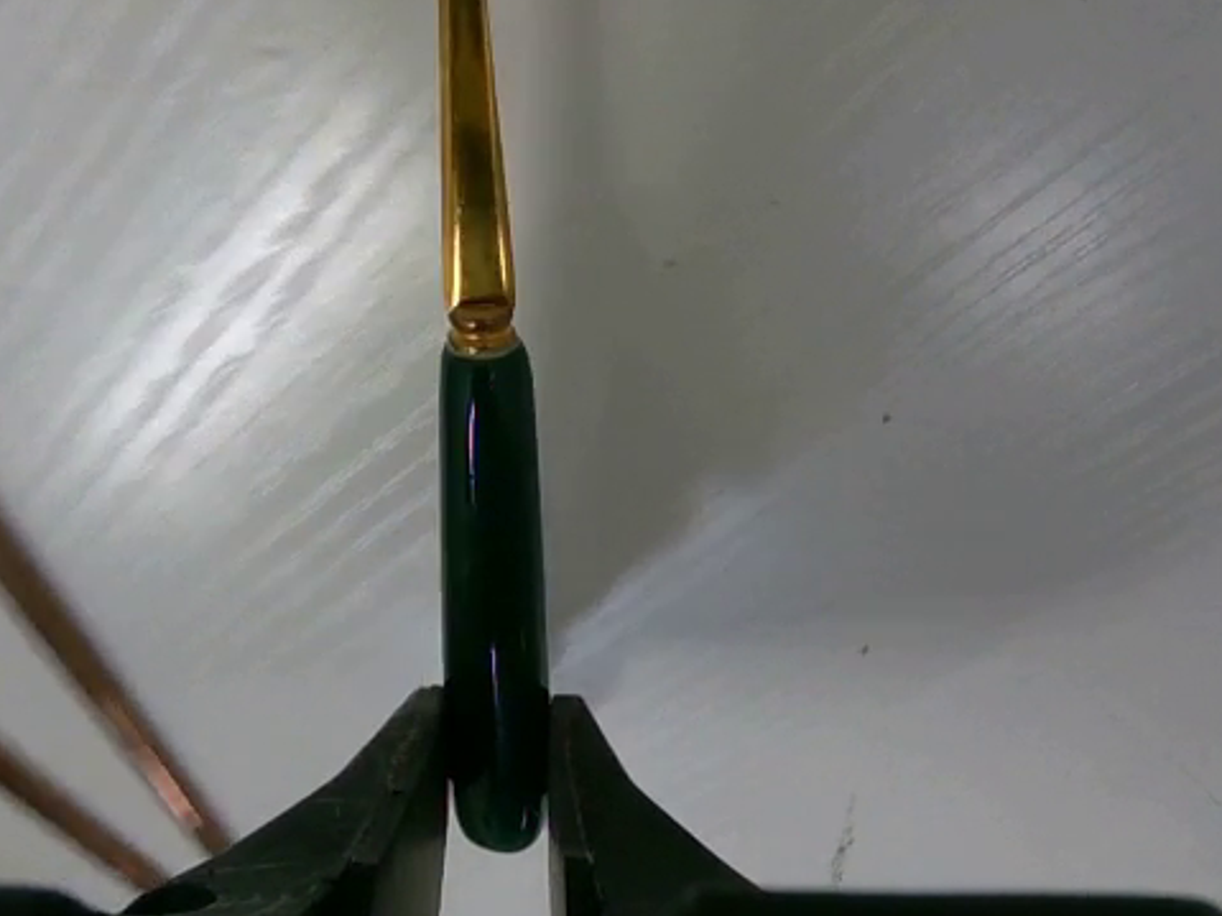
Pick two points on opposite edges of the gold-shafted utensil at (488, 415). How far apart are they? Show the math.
True span ≈ 1.2 cm
Opposite edges: (438, 417), (533, 414)
Span in pixels = √((533 - 438)² + (417 - 414)²) = 95 px
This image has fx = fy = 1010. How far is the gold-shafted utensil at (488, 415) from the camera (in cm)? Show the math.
Depth = focal length × true span / span in pixels = 1010 × 1.2 / 95 = 12.8 cm
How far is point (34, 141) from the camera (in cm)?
12.3
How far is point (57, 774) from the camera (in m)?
0.188
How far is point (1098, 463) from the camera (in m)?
0.137
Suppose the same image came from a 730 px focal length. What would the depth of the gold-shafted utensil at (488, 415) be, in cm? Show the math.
Depth = focal length × true span / span in pixels = 730 × 1.2 / 95 = 9.2 cm
